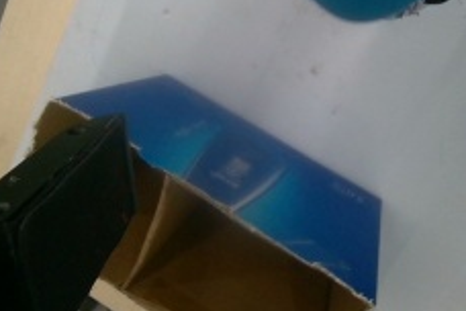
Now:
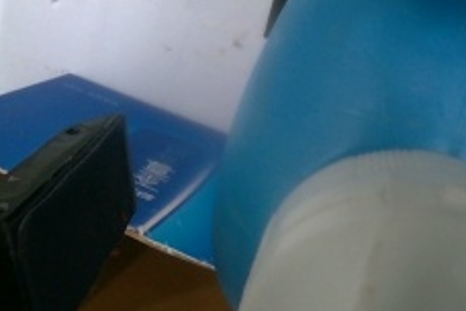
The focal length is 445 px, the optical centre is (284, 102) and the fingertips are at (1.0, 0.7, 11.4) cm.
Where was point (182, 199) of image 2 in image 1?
[261, 192]
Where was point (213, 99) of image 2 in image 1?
[289, 117]
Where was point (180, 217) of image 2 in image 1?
[259, 206]
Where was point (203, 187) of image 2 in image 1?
[277, 184]
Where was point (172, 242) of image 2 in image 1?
[255, 223]
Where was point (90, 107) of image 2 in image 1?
[184, 107]
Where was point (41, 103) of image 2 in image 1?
[150, 96]
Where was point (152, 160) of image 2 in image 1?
[235, 157]
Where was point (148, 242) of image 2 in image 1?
[235, 219]
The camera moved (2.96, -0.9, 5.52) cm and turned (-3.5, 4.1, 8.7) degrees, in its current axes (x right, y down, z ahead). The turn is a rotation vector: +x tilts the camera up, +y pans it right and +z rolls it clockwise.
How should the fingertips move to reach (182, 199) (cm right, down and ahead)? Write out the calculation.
Same point in image 1: (261, 192)
Lens distortion: small
Without the rotation = (261, 192) rotated by (3.5, -4.1, -8.7) degrees = (241, 169)
Shift in x = 241 - 182 = 59 px
Pixels from centre = 241 - 284 = -43 px
Depth = (focal length * move right - pixels from centre * move ahead) / shift = (445 * 2.96 - (-43) * 5.52) / 59 = (1317.2 - (-237.36)) / 59 = 1554.56 / 59 = 26.3 cm
Right of the camera = (x - centre x) * depth / focal length = (182 - 284) * 26.3 / 445 = -6.0 cm
Down from the camera = (y - centre y) * depth / focal length = (199 - 102) * 26.3 / 445 = 5.7 cm
From the fingertips = (right, down, depth) - fingertips = (-6.0, 5.7, 26.3) - (1.0, 0.7, 11.4) = (-7.0, 5.0, 14.9) cm
Between the fingers? no
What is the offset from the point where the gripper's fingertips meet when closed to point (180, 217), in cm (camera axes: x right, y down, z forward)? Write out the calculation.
Same point in image 1: (259, 206)
Lens distortion: small
Without the rotation = (259, 206) rotated by (3.5, -4.1, -8.7) degrees = (241, 183)
Shift in x = 241 - 180 = 61 px
Pixels from centre = 241 - 284 = -43 px
Depth = (focal length * move right - pixels from centre * move ahead) / shift = (445 * 2.96 - (-43) * 5.52) / 61 = (1317.2 - (-237.36)) / 61 = 1554.56 / 61 = 25.5 cm
Right of the camera = (x - centre x) * depth / focal length = (180 - 284) * 25.5 / 445 = -6.0 cm
Down from the camera = (y - centre y) * depth / focal length = (217 - 102) * 25.5 / 445 = 6.6 cm
From the fingertips = (right, down, depth) - fingertips = (-6.0, 6.6, 25.5) - (1.0, 0.7, 11.4) = (-7.0, 5.9, 14.1) cm
Between the fingers? no
